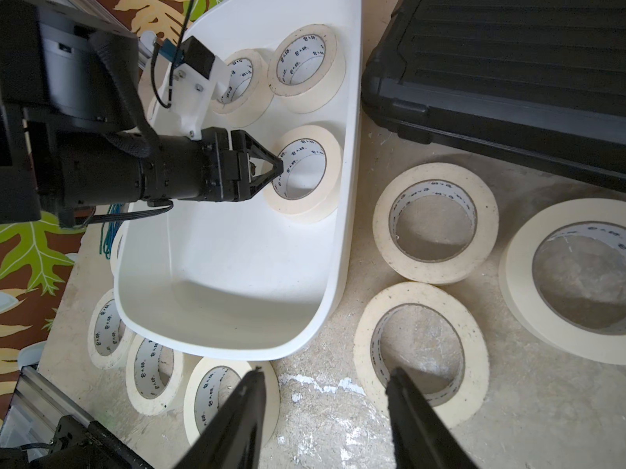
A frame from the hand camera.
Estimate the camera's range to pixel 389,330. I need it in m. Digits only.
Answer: 0.282
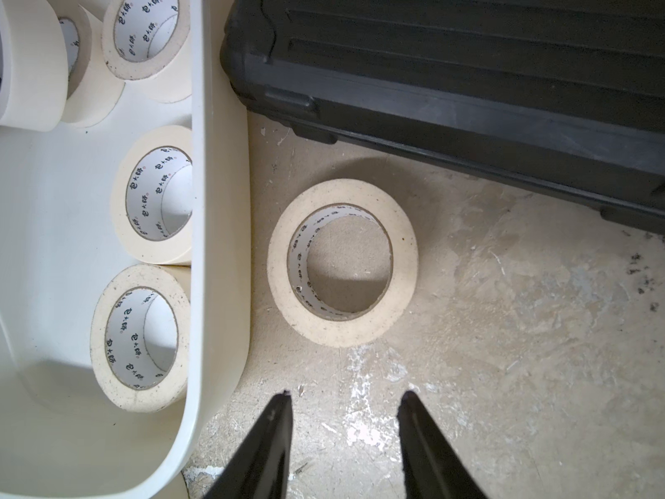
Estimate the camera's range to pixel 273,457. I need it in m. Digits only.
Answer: 0.076
